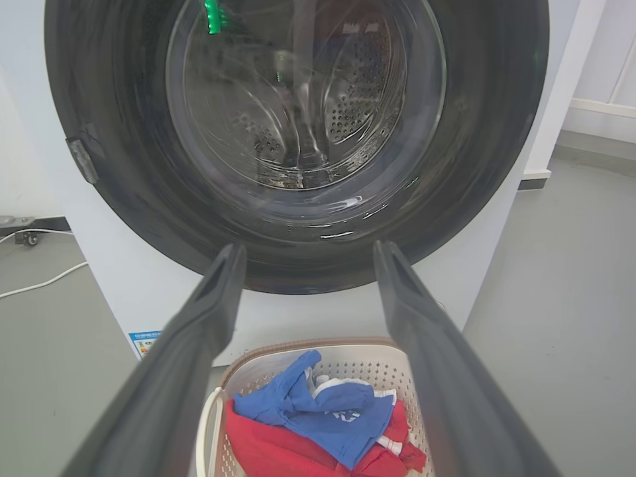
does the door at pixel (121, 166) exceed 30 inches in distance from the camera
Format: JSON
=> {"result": false}
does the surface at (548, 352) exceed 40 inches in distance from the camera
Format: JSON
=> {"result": false}
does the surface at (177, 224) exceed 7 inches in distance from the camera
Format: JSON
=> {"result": true}
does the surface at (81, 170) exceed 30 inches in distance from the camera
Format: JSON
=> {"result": false}
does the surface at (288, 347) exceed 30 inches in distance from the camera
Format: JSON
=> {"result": false}
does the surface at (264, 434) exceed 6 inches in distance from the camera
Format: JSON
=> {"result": true}
